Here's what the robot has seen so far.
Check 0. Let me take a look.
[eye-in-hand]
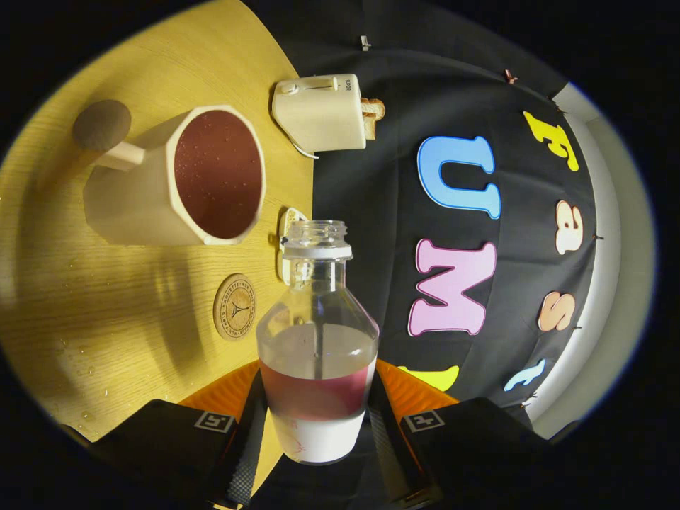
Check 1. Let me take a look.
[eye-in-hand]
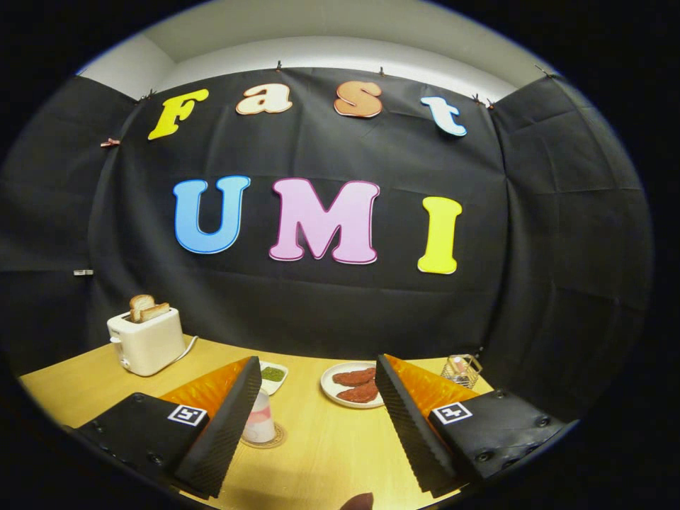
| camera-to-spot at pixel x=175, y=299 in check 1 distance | 70.3 cm |
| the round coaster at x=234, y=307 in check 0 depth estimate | 25.3 cm |
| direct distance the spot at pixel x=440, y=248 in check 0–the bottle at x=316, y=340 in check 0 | 67.9 cm |
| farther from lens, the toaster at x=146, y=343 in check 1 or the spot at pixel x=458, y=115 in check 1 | the spot at pixel x=458, y=115 in check 1 |
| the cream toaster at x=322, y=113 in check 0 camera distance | 33.5 cm |
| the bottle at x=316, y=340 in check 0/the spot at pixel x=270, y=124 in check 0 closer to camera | the bottle at x=316, y=340 in check 0 |
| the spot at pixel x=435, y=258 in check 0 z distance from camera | 68.7 cm |
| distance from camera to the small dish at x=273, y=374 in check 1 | 46.0 cm |
